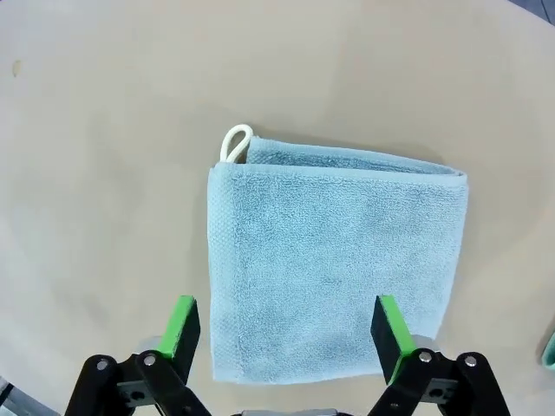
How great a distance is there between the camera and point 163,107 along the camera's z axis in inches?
8.65

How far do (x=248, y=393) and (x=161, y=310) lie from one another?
11.9 cm

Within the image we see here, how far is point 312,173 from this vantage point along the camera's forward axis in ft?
0.688

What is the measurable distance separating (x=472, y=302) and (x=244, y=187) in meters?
0.216

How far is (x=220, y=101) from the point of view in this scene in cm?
21.5

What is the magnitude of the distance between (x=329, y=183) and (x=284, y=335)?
0.122 metres

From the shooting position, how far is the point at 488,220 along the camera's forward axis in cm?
21.6

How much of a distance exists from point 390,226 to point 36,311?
39.9 cm

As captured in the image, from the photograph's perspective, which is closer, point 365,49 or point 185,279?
point 365,49

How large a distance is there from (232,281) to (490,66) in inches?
10.26

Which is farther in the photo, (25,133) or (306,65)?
(25,133)

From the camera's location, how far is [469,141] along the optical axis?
204 mm

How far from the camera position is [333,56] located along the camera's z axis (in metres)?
0.200

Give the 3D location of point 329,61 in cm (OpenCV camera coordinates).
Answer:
(3.5, -10.6, 20.1)

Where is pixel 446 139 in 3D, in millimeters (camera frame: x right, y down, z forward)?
(123, -54, 205)

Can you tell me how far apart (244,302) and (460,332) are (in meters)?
0.198

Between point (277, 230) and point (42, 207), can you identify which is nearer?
point (277, 230)

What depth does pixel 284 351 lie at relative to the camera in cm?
23.5

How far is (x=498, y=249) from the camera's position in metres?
0.221

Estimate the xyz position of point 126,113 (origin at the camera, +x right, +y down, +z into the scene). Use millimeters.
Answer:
(-122, -81, 223)

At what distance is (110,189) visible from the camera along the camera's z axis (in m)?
0.240
